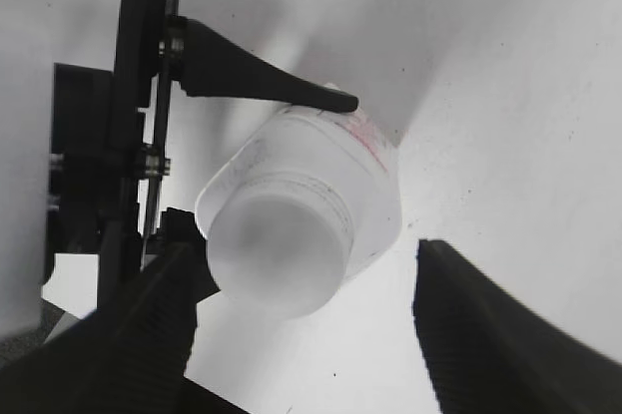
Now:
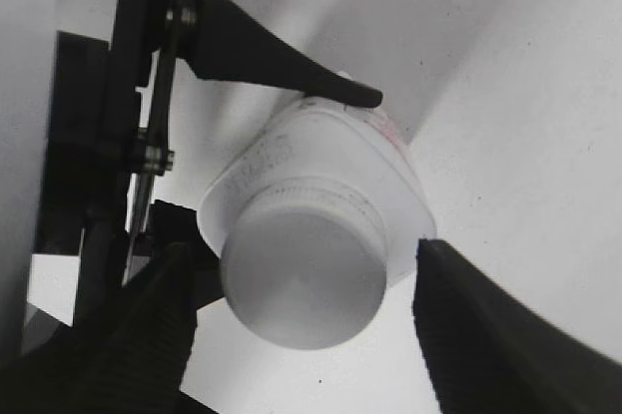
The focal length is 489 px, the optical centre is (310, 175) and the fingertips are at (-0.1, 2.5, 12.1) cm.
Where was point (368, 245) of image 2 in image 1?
[328, 226]
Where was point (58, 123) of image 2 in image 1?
[71, 140]
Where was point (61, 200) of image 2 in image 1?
[77, 203]
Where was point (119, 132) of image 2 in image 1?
[123, 146]
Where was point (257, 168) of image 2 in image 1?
[239, 169]
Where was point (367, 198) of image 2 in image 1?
[331, 187]
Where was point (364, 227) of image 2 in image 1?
[324, 210]
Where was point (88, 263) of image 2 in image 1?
[105, 260]
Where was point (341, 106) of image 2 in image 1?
[317, 112]
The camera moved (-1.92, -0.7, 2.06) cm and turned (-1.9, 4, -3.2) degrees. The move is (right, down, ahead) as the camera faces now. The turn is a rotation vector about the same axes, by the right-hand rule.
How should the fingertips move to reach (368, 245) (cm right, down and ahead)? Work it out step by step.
In image 1: (328, 226)
Lens distortion: small
Corrected for the turn = (328, 226) rotated by (1.9, -4, 3.2) degrees = (291, 210)
Shift in x = 291 - 368 = -77 px
Pixels from centre = 291 - 310 = -19 px
Depth = (focal length * move right - pixels from centre * move ahead) / shift = (489 * (-1.92) - (-19) * 2.06) / (-77) = (-938.88 - (-39.14)) / (-77) = -899.74 / (-77) = 11.7 cm
Right of the camera = (x - centre x) * depth / focal length = (368 - 310) * 11.7 / 489 = 1.4 cm
Down from the camera = (y - centre y) * depth / focal length = (245 - 175) * 11.7 / 489 = 1.7 cm
From the fingertips = (right, down, depth) - fingertips = (1.4, 1.7, 11.7) - (-0.1, 2.5, 12.1) = (1.5, -0.8, -0.4) cm
Is that point where the fingertips would close? yes
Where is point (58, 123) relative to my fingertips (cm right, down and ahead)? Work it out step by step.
In image 1: (71, 140)
Lens distortion: small
Corrected for the turn = (71, 140) rotated by (1.9, -4, 3.2) degrees = (29, 107)
Shift in x = 29 - 58 = -29 px
Pixels from centre = 29 - 310 = -281 px
Depth = (focal length * move right - pixels from centre * move ahead) / shift = (489 * (-1.92) - (-281) * 2.06) / (-29) = (-938.88 - (-578.86)) / (-29) = -360.02 / (-29) = 12.4 cm
Right of the camera = (x - centre x) * depth / focal length = (58 - 310) * 12.4 / 489 = -6.4 cm
Down from the camera = (y - centre y) * depth / focal length = (123 - 175) * 12.4 / 489 = -1.3 cm
From the fingertips = (right, down, depth) - fingertips = (-6.4, -1.3, 12.4) - (-0.1, 2.5, 12.1) = (-6.3, -3.8, 0.3) cm
Is that point where the fingertips would close? no
